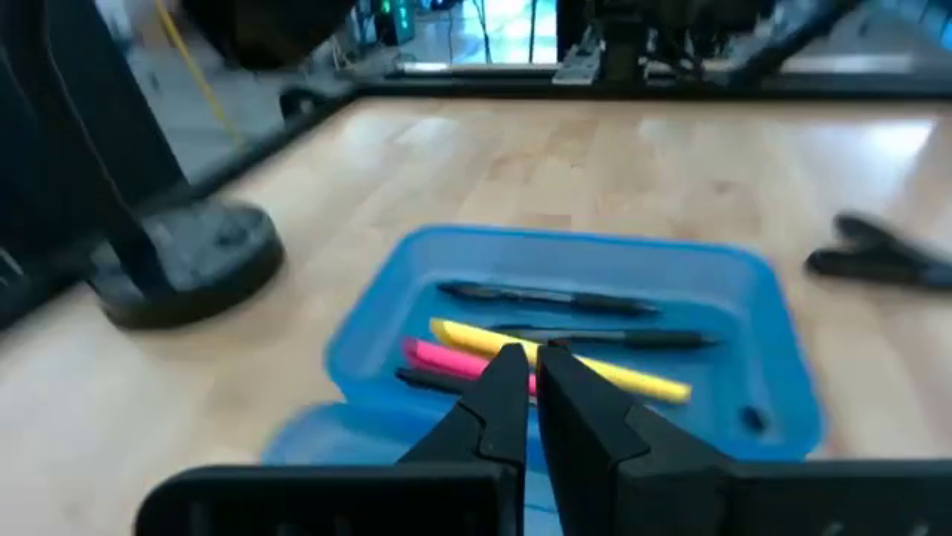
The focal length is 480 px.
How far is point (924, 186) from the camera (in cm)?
40.7
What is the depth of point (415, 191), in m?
0.476
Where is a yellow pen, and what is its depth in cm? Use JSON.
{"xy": [461, 335], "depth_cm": 27.8}
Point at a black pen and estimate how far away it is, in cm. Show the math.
Position in the image: (589, 302)
Edge pixels: (437, 286), (658, 309)
Apparent span = sqrt((658 - 437)^2 + (309 - 286)^2) = 222 px
Physical span: about 14.5 cm
Distance = focal length * physical span / apparent span = 480 * 14.5 / 222 = 31.4 cm
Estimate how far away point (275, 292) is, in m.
0.359
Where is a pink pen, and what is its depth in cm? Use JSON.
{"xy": [435, 358], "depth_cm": 27.1}
